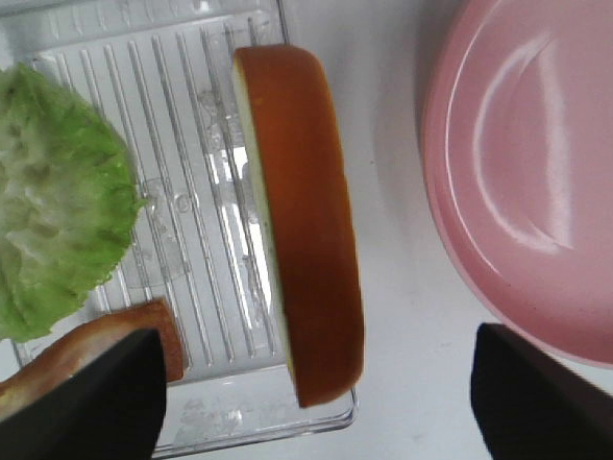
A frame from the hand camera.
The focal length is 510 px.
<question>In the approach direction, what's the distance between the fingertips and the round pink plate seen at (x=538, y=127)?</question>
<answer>About 13.8 cm</answer>
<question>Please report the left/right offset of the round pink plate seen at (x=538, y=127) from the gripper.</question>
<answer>10.5 cm right</answer>
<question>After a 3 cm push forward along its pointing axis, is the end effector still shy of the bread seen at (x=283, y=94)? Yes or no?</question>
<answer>No</answer>
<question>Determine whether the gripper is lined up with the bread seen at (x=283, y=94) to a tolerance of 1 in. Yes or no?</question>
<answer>No</answer>
